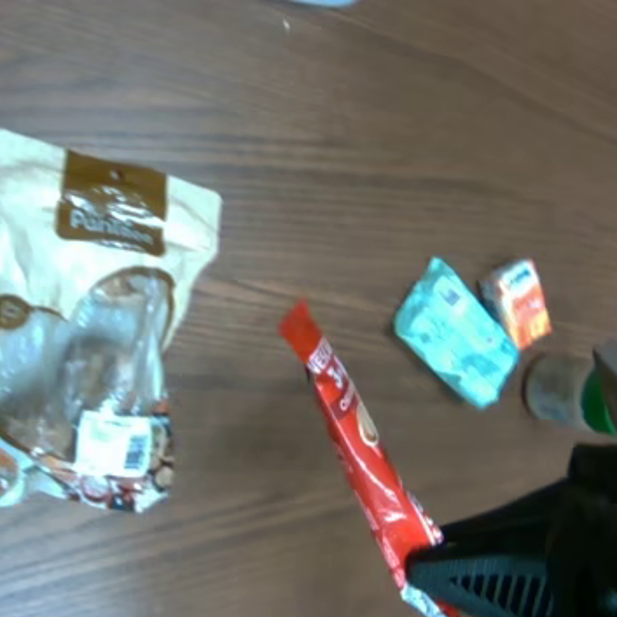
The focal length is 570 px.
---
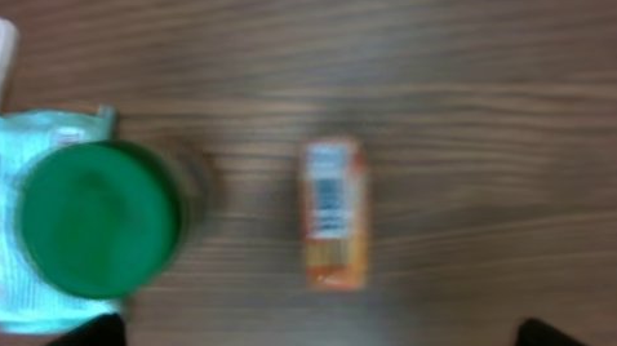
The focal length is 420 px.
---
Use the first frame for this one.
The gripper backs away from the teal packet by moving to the left.
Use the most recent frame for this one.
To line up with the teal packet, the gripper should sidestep left.
